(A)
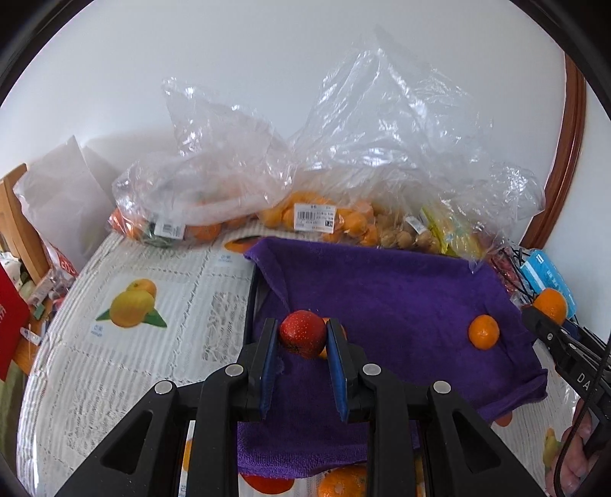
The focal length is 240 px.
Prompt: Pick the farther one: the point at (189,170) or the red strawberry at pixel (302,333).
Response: the point at (189,170)

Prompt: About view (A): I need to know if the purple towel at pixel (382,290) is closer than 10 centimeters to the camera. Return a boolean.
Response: false

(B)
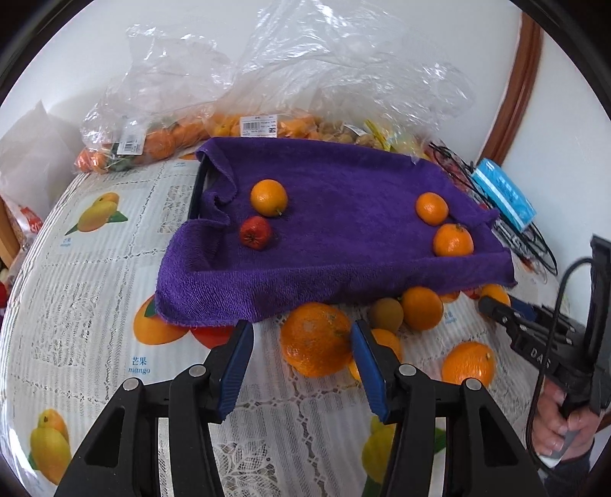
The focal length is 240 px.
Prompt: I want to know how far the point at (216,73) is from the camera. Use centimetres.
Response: 17.3 centimeters

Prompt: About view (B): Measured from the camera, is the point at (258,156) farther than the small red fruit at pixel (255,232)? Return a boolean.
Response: true

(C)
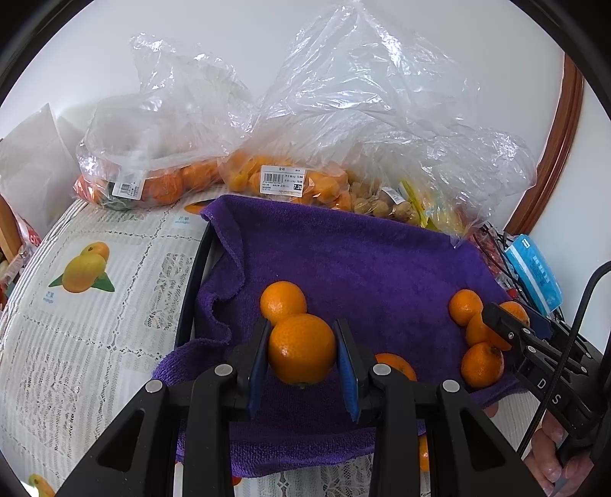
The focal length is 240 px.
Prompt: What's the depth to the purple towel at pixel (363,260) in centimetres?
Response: 24.2 centimeters

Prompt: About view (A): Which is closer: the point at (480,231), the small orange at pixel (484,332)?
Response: the small orange at pixel (484,332)

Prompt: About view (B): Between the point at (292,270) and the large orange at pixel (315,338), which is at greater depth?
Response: the point at (292,270)

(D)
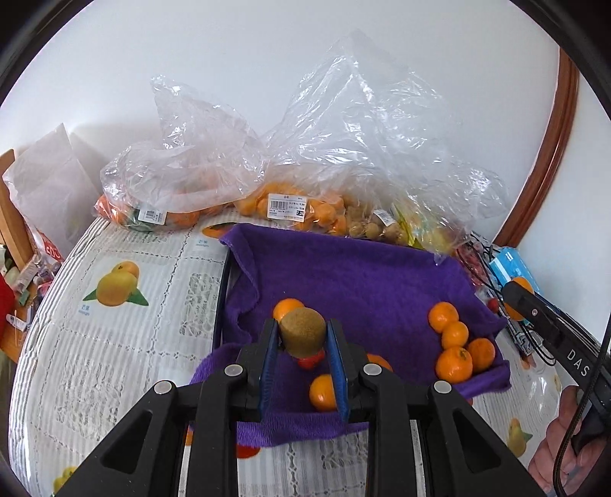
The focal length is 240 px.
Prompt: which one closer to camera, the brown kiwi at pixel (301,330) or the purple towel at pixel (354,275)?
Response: the brown kiwi

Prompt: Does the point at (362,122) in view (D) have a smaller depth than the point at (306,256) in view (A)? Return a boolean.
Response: true

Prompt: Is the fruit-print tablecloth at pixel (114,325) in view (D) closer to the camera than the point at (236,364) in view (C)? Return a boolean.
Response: false

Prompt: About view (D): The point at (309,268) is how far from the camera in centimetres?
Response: 28.5 centimeters

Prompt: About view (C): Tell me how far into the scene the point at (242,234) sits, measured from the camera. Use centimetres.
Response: 21.8 centimeters

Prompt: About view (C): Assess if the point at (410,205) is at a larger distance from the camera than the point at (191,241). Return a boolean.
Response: true

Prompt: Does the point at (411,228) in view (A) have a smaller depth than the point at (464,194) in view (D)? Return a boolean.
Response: false

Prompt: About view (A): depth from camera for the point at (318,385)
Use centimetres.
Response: 16.8 centimeters

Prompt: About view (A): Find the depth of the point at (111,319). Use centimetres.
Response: 17.6 centimeters

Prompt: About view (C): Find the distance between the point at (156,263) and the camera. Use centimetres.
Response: 18.2 centimeters

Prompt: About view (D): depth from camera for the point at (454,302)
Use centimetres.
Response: 28.7 centimeters

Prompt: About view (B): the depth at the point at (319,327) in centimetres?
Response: 11.4 centimeters

